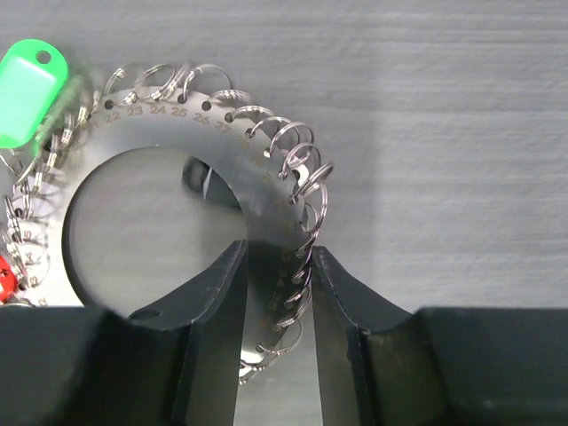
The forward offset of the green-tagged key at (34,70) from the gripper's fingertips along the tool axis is 6cm.
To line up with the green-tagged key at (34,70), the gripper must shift left.
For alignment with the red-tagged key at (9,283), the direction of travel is left.
